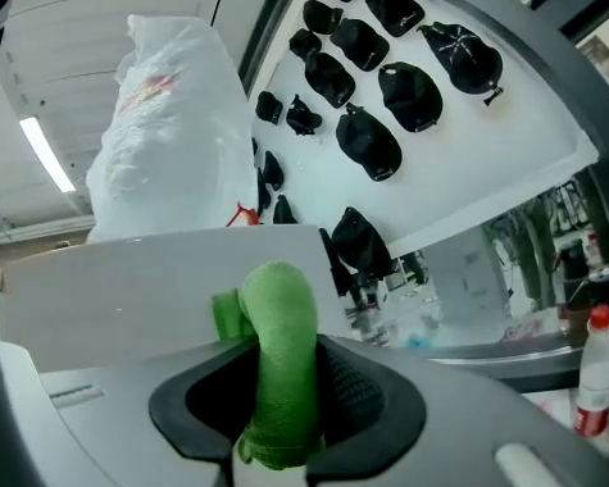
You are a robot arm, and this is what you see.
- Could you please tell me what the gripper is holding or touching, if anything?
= A soft green fabric-like item
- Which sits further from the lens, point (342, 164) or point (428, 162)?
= point (342, 164)
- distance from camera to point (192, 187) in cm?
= 19.0
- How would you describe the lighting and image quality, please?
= Brightly lit, slightly soft, with wide-angle distortion
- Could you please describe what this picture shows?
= A wide-angle, tilted view from a gripper shows a soft green item between its dark jaws, with black caps on a white surface, a white plastic bag and a bottle with a red cap nearby.
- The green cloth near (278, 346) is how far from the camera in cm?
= 8.6
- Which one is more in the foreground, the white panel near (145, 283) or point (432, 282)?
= white panel near (145, 283)
